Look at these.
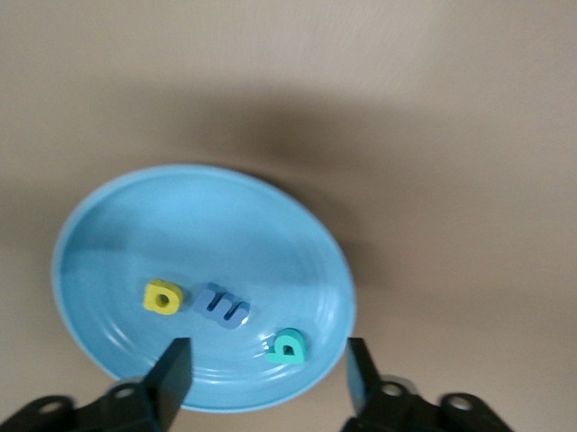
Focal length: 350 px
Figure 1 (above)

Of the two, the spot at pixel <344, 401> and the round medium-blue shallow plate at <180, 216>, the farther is the spot at pixel <344, 401>.
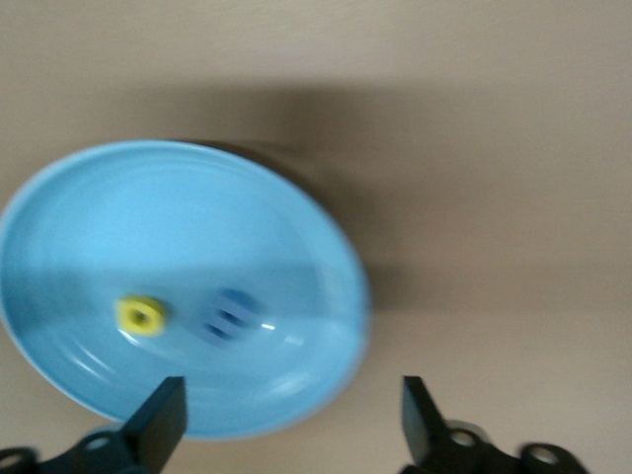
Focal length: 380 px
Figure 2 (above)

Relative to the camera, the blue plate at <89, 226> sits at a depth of 0.21m.
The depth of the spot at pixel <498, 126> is 0.20m.
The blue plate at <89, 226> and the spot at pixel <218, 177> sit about 0.08m from each other.
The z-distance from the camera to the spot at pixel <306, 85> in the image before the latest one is 0.20m.
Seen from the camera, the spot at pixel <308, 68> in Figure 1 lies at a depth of 0.20m.
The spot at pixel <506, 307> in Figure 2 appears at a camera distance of 0.25m.
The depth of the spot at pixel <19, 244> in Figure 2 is 0.20m.
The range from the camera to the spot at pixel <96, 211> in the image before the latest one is 0.21m.
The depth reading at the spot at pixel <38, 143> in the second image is 0.19m.
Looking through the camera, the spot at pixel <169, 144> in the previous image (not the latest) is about 0.21m away.
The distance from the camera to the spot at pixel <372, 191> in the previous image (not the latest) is 0.22m.
